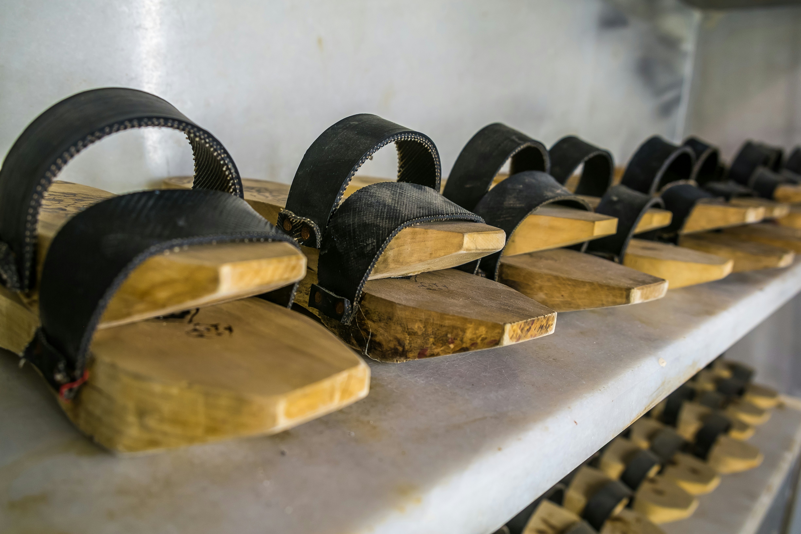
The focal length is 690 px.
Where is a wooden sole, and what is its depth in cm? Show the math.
Location: (401, 246)
Endpoints: (164, 182), (497, 250)
Span in pixels = √((497 - 164)² + (250 - 182)²) = 340 px
True span ≈ 22.9 cm
Distance = focal length · true span / span in pixels = 690 · 22.9 / 340 = 46.5 cm
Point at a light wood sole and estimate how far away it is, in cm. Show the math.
Location: (436, 315)
Endpoints: (297, 303), (554, 315)
Span in pixels = √((554 - 297)² + (315 - 303)²) = 257 px
True span ≈ 16.7 cm
Distance = focal length · true span / span in pixels = 690 · 16.7 / 257 = 44.8 cm
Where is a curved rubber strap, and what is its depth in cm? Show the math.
Location: (117, 256)
Endpoints: (26, 350), (220, 191)
Span in pixels = √((220 - 26)² + (350 - 191)²) = 251 px
True span ≈ 12.6 cm
Distance = focal length · true span / span in pixels = 690 · 12.6 / 251 = 34.6 cm
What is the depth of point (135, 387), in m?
0.324
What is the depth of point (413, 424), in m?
0.397
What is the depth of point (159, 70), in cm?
63.2
